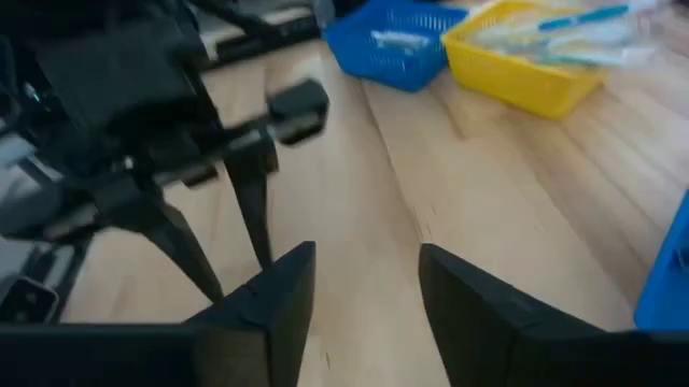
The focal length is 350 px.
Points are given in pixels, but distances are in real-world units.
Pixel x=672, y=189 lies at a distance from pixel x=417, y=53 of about 10 inches.
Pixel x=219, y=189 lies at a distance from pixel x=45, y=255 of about 7 inches.
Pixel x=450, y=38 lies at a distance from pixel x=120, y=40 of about 13 inches.
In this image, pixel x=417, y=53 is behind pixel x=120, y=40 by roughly 9 inches.
